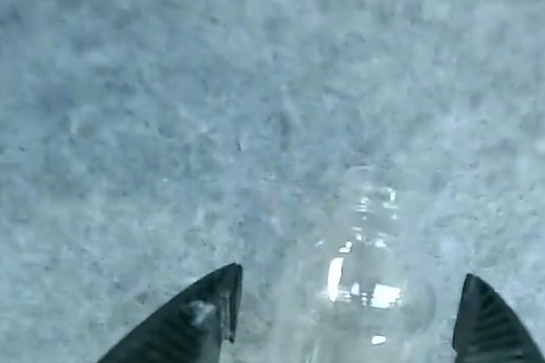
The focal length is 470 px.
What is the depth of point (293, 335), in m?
0.15
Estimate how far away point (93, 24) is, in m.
0.12
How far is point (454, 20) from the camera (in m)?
0.12
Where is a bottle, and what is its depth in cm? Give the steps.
Position in the image: (350, 338)
Opposite edges: (277, 299), (432, 322)
Apparent size = sqrt((432 - 277)^2 + (322 - 299)^2) = 157 px
Real size: about 4.9 cm
Distance from the camera = focal length * real size / apparent size = 470 * 4.9 / 157 = 14.7 cm
